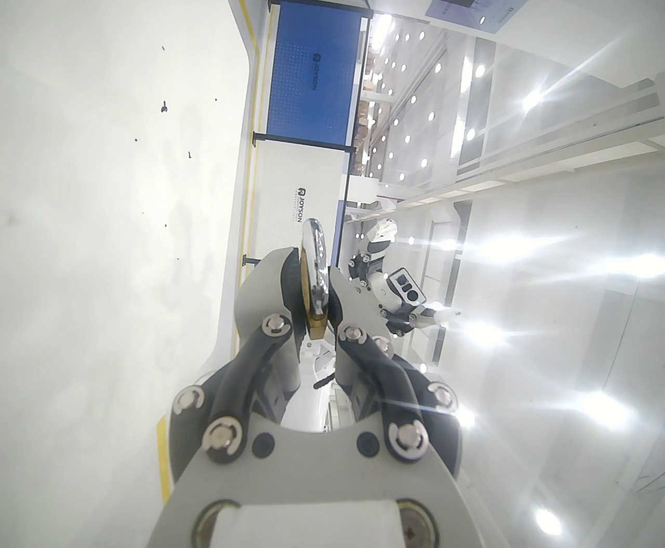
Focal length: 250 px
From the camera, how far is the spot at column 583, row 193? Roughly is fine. Approx. 10 feet.
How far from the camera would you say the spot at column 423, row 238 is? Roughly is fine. Approx. 18 feet.
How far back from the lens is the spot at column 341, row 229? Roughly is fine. Approx. 10 feet.
